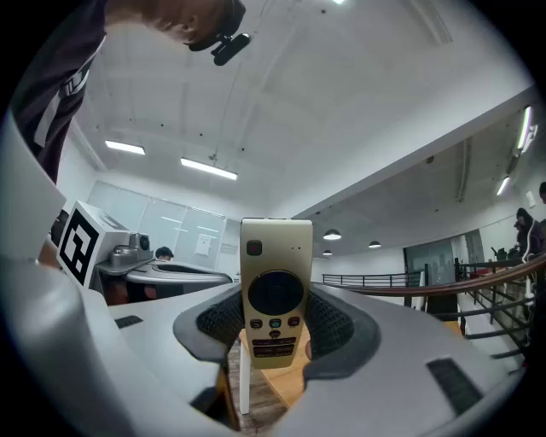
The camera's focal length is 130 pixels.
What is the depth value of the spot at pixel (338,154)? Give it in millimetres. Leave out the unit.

1891

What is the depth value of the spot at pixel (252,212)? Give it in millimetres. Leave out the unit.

4189

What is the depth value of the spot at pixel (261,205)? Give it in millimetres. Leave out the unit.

4523

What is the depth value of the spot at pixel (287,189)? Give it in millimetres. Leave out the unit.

3317

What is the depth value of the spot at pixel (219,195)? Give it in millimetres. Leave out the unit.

4084

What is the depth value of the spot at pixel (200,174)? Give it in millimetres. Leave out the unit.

3627

